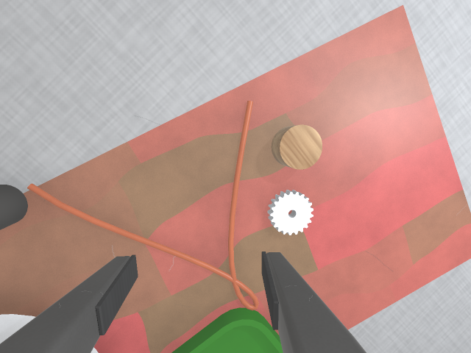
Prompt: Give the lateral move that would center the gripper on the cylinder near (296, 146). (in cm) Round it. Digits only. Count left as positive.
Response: -7

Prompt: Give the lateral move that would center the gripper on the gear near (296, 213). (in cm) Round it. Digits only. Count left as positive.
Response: -8

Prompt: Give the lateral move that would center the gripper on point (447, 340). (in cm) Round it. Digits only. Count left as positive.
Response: -26

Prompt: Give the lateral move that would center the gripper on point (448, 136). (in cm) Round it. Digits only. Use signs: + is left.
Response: -23

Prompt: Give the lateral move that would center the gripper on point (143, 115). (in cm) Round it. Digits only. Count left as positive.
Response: +6

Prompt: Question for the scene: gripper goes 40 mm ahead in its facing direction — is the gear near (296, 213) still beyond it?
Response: yes

